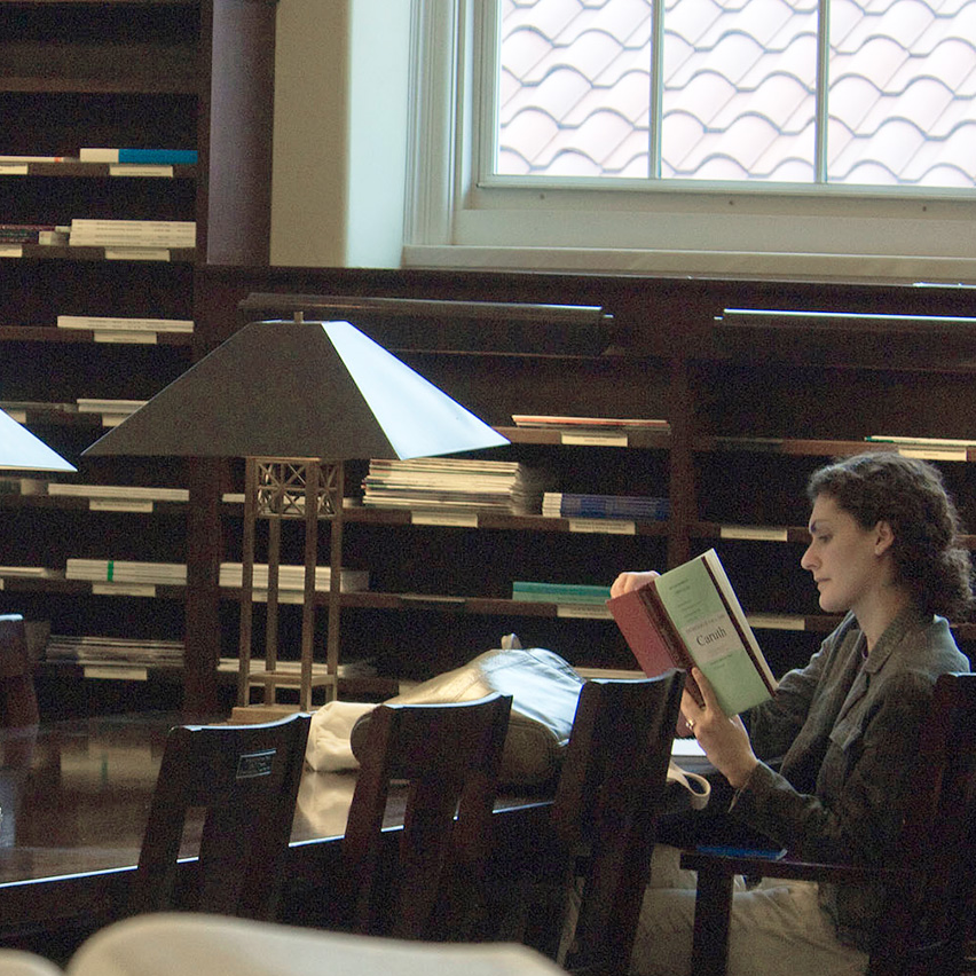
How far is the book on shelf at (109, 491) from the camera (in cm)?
1071.1
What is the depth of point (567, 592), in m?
10.24
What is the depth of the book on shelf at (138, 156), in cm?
1069.5
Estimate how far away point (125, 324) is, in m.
10.68
